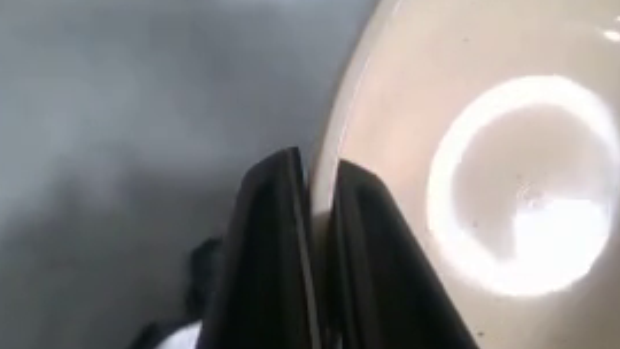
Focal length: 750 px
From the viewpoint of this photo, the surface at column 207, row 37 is 31.2 inches away.
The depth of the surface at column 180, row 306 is 29.7 inches.
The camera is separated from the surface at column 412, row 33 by 5.2 inches.
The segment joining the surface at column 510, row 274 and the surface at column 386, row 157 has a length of 1.8 inches.
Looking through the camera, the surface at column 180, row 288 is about 29.8 inches away.
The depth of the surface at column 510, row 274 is 6.8 inches.
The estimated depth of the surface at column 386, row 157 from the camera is 6.0 inches.
